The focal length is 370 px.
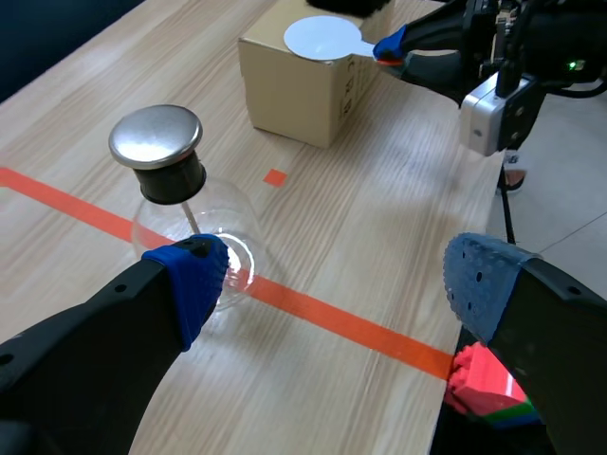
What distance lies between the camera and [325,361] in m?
0.275

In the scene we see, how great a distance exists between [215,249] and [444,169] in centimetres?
31.3

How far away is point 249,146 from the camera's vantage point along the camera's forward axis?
40.2 centimetres

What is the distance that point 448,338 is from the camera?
27.9cm

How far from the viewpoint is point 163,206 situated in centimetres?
22.2

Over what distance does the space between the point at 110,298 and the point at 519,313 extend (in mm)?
95

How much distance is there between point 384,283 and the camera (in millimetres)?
307

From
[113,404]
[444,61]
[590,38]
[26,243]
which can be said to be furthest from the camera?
[26,243]

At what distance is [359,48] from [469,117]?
135 mm

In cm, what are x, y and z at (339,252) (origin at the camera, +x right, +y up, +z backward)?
(2.8, -1.5, -32.6)

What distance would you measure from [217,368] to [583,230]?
4.136 feet

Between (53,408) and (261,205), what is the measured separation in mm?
300

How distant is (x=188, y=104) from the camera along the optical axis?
44.4 cm

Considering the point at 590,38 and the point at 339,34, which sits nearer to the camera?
the point at 590,38

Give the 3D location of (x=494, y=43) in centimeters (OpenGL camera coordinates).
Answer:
(13.2, 13.5, -25.9)

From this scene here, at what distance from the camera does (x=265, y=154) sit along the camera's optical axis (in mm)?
395

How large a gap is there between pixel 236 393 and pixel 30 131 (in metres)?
0.399

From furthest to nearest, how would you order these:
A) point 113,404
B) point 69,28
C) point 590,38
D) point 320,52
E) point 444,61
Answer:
1. point 69,28
2. point 320,52
3. point 444,61
4. point 590,38
5. point 113,404

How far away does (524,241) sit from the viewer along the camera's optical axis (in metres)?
1.123

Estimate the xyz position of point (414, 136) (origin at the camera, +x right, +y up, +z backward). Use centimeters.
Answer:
(11.6, 10.7, -39.9)

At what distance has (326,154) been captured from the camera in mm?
391

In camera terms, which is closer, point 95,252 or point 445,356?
point 445,356

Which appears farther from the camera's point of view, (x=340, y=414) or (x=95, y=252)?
(x=95, y=252)
